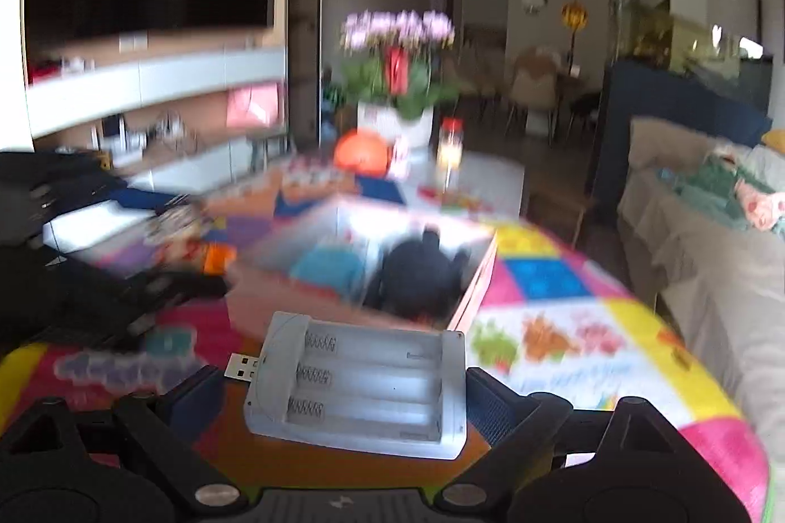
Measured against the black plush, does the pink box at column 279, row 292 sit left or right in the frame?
Left.

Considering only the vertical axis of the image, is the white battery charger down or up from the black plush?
Down.

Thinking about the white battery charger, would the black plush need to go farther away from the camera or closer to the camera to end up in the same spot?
Closer.

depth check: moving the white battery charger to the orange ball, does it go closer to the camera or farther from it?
Farther.

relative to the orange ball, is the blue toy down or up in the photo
Down.

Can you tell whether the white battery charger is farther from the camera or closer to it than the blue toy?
Closer.

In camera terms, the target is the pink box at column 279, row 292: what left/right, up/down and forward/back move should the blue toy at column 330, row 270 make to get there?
Left by 0.039m, then down by 0.018m, then back by 0.064m.

